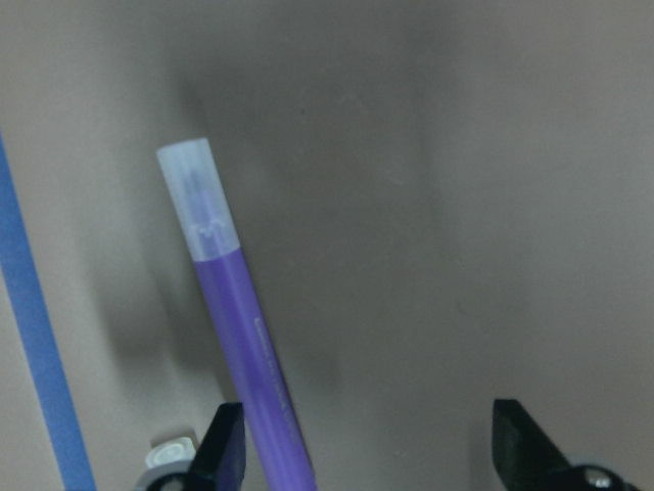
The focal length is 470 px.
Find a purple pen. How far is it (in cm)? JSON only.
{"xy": [187, 161], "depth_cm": 14.6}
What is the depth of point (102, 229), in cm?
14.7
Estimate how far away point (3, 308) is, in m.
0.147
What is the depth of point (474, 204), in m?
0.165
